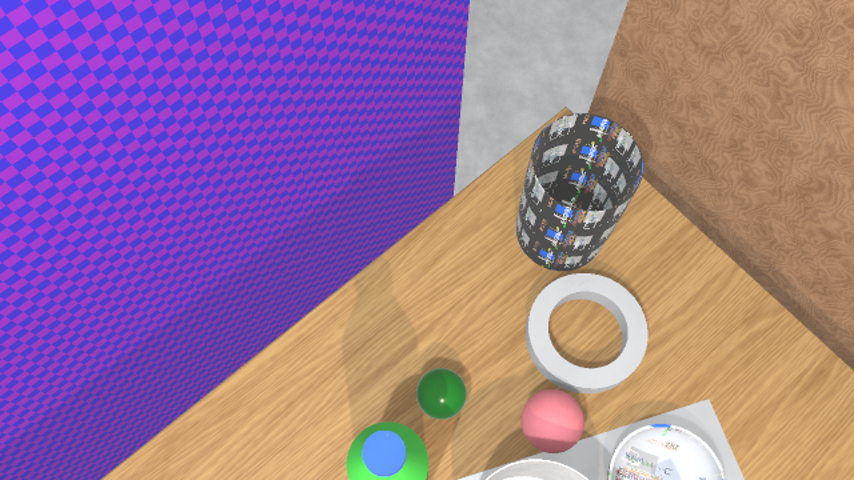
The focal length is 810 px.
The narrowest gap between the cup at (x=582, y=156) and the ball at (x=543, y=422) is 126 mm.
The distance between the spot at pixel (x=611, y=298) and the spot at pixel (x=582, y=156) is 139 mm.
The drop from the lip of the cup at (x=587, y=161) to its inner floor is 146 mm.
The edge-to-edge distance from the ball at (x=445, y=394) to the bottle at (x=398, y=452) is 33 mm.
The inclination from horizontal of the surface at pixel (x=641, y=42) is 90°.
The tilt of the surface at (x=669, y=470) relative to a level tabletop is 0°.
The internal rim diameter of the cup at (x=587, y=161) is 94 mm.
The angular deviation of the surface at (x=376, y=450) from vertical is 90°.
